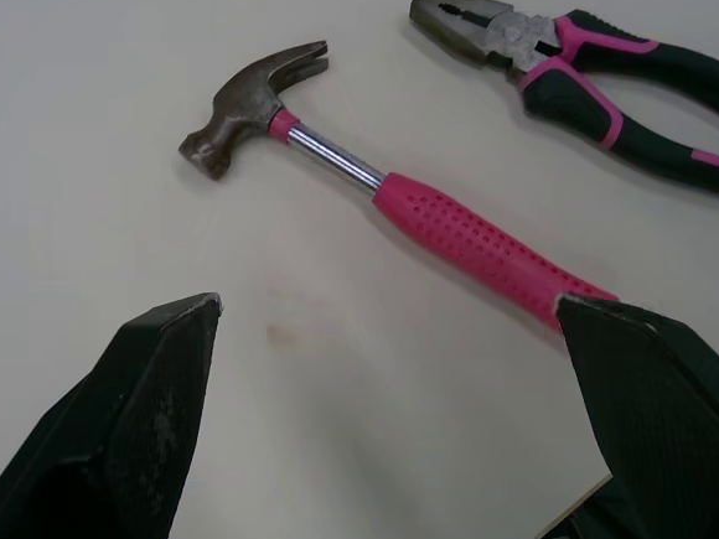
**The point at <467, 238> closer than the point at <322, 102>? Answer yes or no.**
Yes

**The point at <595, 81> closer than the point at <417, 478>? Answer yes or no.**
No

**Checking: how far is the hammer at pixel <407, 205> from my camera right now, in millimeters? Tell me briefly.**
Around 187 millimeters.

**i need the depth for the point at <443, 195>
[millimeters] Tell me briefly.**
Depth: 190 millimeters.

